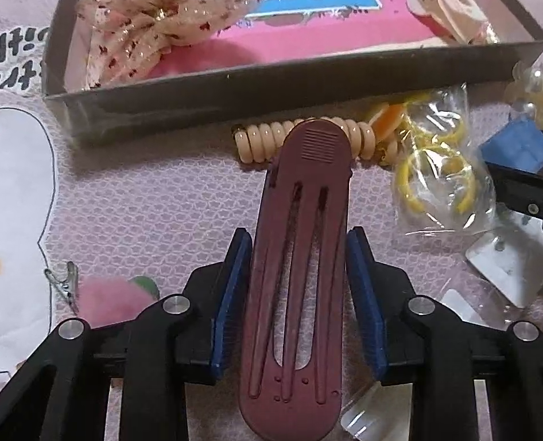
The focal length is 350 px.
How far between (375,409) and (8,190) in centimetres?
18.6

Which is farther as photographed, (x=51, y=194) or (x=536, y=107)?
(x=536, y=107)

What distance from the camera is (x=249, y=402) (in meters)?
0.091

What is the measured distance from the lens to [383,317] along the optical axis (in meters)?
0.079

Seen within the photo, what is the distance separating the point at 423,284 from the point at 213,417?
0.100 metres

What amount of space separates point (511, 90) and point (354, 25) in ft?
0.383

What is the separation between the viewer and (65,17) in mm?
143

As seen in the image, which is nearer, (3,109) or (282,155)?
(282,155)

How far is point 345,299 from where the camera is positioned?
0.391 feet

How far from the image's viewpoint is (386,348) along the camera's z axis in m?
0.071

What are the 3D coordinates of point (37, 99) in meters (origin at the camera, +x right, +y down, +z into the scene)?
(-0.135, -0.061, 0.160)

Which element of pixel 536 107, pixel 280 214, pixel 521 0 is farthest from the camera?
pixel 521 0

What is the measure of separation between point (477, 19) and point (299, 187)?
0.586 feet

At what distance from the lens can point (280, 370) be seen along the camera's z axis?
0.315 ft

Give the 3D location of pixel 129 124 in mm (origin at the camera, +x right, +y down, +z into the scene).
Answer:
(-64, -41, 145)

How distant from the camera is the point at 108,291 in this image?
0.351 feet

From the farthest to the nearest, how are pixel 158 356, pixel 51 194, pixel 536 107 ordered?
pixel 536 107 → pixel 51 194 → pixel 158 356

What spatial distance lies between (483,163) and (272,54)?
0.126 metres

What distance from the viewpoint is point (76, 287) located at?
0.110 m

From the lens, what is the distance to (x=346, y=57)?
13.7cm

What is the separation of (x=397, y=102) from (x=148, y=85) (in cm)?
11.9

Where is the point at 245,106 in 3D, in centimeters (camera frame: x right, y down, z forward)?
(-1.2, -5.1, 15.3)

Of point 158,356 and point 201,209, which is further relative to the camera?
point 201,209
